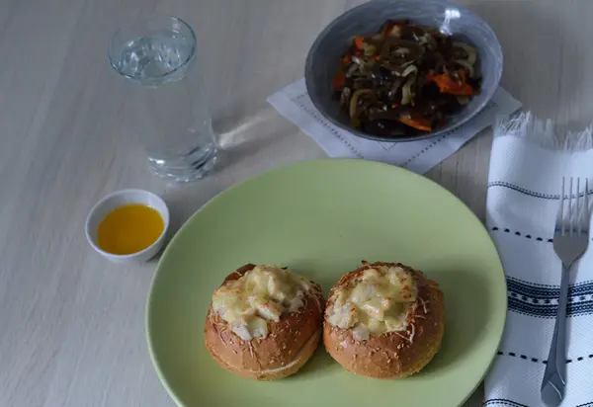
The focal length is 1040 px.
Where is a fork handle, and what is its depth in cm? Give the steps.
Position in the image: (559, 334)
Edges: (549, 379), (566, 267)
Apparent size = sqrt((566 - 549)**2 + (379 - 267)**2) = 113 px
True size ~ 7.7 cm
Distance = focal length * true size / apparent size = 1040 * 7.7 / 113 = 70.9 cm
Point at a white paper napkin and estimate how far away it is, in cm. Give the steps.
Position in the image: (384, 150)
Edges: (268, 101), (515, 111)
Apparent size = sqrt((515 - 268)**2 + (111 - 101)**2) = 247 px
True size ~ 20.5 cm
Distance = focal length * true size / apparent size = 1040 * 20.5 / 247 = 86.3 cm
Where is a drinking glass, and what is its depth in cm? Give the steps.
Position in the image: (166, 95)
Edges: (142, 20), (190, 180)
Apparent size = sqrt((190 - 142)**2 + (180 - 20)**2) = 167 px
True size ~ 13.6 cm
Distance = focal length * true size / apparent size = 1040 * 13.6 / 167 = 84.7 cm
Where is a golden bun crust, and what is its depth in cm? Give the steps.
Position in the image: (391, 343)
Edges: (334, 359), (444, 310)
Apparent size = sqrt((444 - 334)**2 + (359 - 310)**2) = 120 px
True size ~ 8.0 cm
Distance = focal length * true size / apparent size = 1040 * 8.0 / 120 = 69.3 cm
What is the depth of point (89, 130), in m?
0.914
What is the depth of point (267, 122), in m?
0.895
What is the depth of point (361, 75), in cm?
86.4
